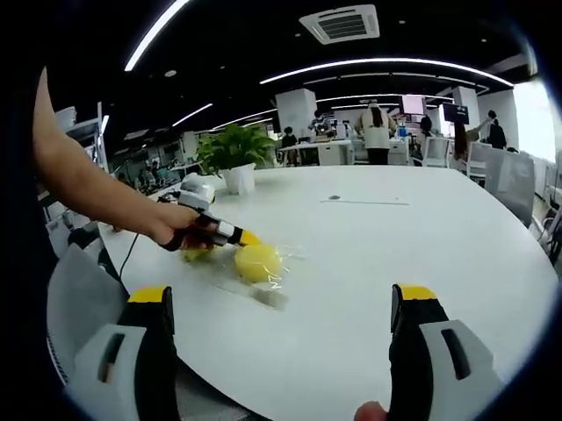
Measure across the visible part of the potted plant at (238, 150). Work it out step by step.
True span ≈ 28.0 cm
Edge pixels: (218, 175), (257, 128)
Span in pixels = √((257 - 218)² + (175 - 128)²) = 61 px
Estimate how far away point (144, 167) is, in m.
4.954
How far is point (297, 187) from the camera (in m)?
0.804
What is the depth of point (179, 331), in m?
0.200
